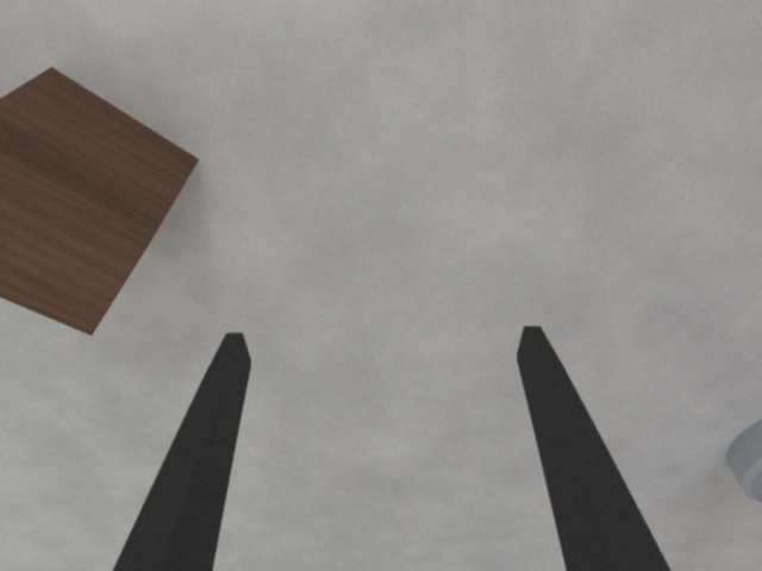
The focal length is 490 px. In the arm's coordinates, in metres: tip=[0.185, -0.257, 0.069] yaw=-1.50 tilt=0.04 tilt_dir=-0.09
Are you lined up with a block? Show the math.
Block: pixel (77, 198)
Where the gripper would land: (379, 208)
Offset right in the picture ≈ -0.077 m
Offset up in the picture ≈ 0.034 m
Picture right, in the arm's axes = (cos(yaw), sin(yaw)) = (cos(-1.50), sin(-1.50)) = (0.071, -0.997)
Picture up, in the arm's axes = (-sin(yaw), cos(yaw)) = (0.997, 0.071)
Move = offset right * picture right + offset up * picture up = -0.077 * (0.071, -0.997) + 0.034 * (0.997, 0.071) = (0.028, 0.079) m
Goal = tip + move = (0.185, -0.257) + (0.028, 0.079) = (0.213, -0.178) m
Length of the move = sqrt(0.028^2 + 0.079^2) = 0.084 m
Lined up (within 0.02 m)? 0.084 >= 0.02, so no
